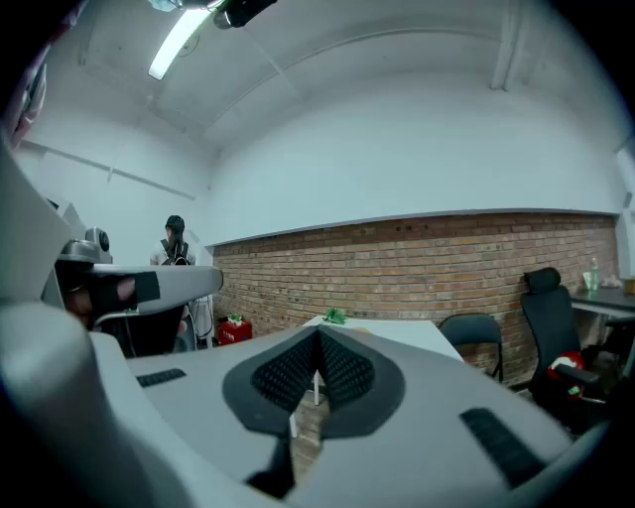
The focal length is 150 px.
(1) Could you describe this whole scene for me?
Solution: A wide fisheye view looks past a pale gripper with dark ribbed fingers into a room with white upper walls and a brick lower wall. Someone with dark hair and dark straps across their back stands on the left, near some pale equipment. A white tabletop with something green on it sits in the middle, and dark chairs and another table are on the right.
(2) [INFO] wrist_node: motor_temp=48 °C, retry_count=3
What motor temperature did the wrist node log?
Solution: 48 °C
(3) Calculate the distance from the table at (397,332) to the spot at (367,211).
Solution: approximately 726 mm
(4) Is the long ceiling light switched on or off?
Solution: Switched on
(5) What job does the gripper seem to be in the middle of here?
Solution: Unclear; it isn't clearly handling anything
